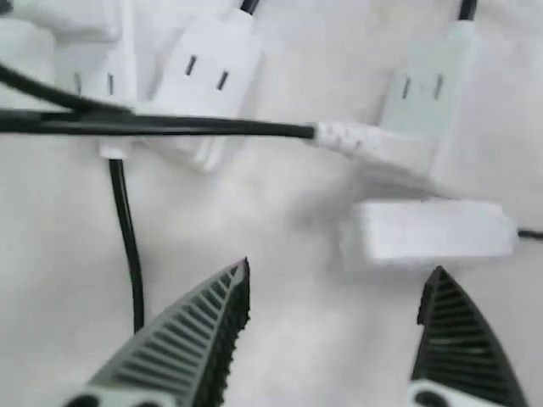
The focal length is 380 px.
Query: what depth is the white block located at 428,233 at
Result: 13.6 cm.
Query: Do you think the surface at 204,70 or the counter located at 280,213 is closer to the camera?
Result: The surface at 204,70.
Query: How far off is the surface at 488,372 from whoever took this picture?
Result: 8.1 cm.
Query: Say the depth of the surface at 260,139.
Result: 16.2 cm.
